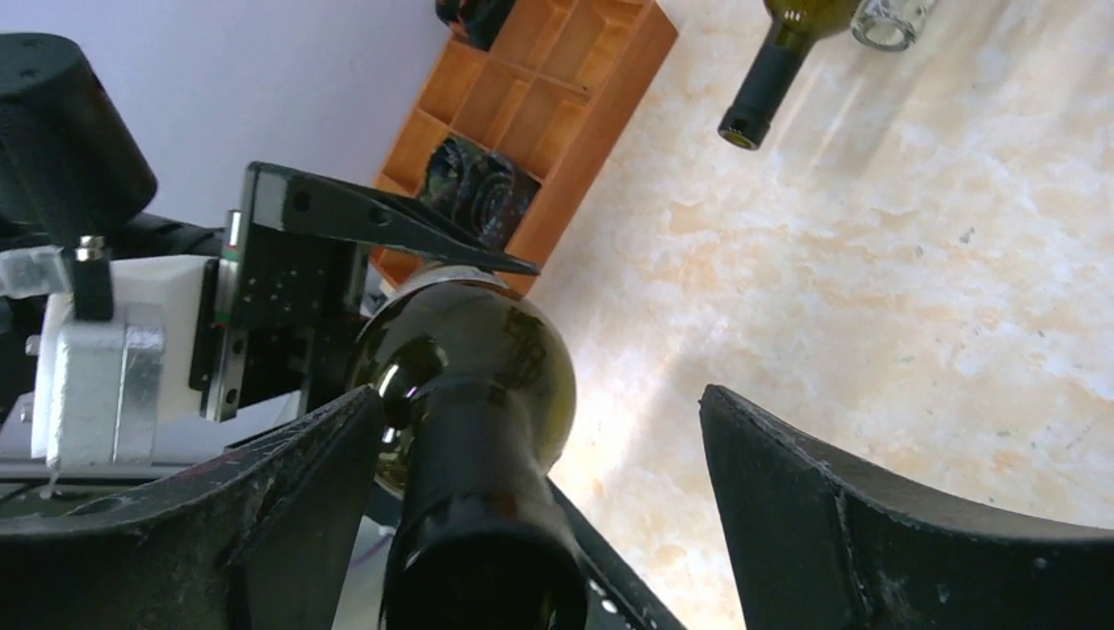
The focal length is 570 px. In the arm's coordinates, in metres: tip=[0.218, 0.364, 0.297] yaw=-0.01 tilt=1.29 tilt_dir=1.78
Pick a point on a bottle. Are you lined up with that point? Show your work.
Bottle: pixel (740, 125)
Going straight down, the gripper lands at: (811, 472)
Offset right in the image ≈ 0.011 m (measured in the arm's xy plane; from this camera angle, the point appears left of the landing spot)
Offset up in the image ≈ 0.200 m
Image right, in the arm's axes = (cos(yaw), sin(yaw)) = (cos(-0.01), sin(-0.01)) = (1.000, -0.010)
Image up, in the arm's axes = (-sin(yaw), cos(yaw)) = (0.010, 1.000)
Move = offset right * image right + offset up * image up = 0.011 * (1.000, -0.010) + 0.200 * (0.010, 1.000) = (0.013, 0.200) m
New position = tip + move = (0.218, 0.364) + (0.013, 0.200) = (0.231, 0.564) m
Length of the move = sqrt(0.013^2 + 0.200^2) = 0.200 m
Lined up (within 0.02 m)? 0.200 >= 0.02, so no
